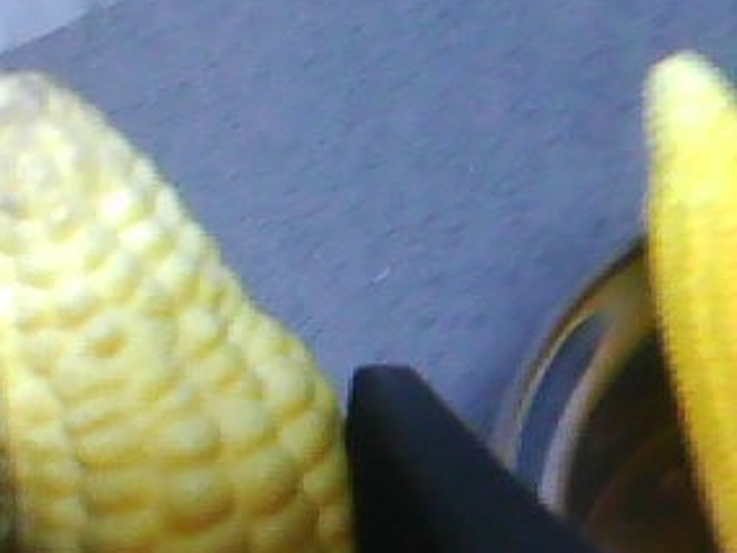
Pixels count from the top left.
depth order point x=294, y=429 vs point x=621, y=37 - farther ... point x=621, y=37
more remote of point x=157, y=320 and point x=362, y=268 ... point x=362, y=268
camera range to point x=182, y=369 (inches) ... 3.9
